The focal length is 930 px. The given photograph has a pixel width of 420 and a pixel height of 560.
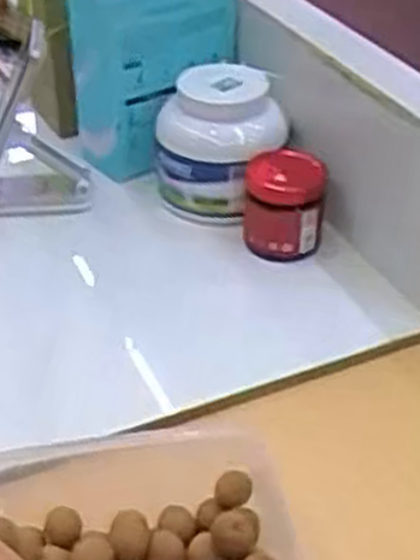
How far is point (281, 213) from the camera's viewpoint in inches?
31.19

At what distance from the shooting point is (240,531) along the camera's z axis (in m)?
0.525

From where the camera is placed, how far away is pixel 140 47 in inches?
33.40

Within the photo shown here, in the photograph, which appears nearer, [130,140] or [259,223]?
[259,223]

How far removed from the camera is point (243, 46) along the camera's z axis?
85.0cm

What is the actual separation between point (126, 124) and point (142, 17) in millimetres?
99

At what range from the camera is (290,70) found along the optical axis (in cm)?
85.5

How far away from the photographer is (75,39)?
2.806ft

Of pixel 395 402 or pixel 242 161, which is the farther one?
pixel 242 161

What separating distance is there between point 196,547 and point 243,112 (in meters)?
0.417

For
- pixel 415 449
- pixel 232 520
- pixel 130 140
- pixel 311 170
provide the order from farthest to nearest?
pixel 130 140 → pixel 311 170 → pixel 415 449 → pixel 232 520

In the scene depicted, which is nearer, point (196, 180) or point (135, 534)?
point (135, 534)

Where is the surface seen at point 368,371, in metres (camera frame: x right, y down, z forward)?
(0.123, 0.071, 0.719)

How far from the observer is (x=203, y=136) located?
821mm

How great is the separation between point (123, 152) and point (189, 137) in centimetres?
9.9

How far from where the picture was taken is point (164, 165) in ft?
2.787

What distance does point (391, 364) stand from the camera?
0.719m

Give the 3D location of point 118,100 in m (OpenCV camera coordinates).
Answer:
(-0.086, -0.168, 0.871)

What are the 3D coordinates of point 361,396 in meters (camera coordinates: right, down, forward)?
(0.115, 0.088, 0.706)

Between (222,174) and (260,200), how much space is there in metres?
0.049

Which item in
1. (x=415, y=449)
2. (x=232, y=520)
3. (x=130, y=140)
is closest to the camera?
(x=232, y=520)

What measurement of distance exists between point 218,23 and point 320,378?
34.5 centimetres

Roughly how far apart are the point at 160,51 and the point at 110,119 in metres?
0.082
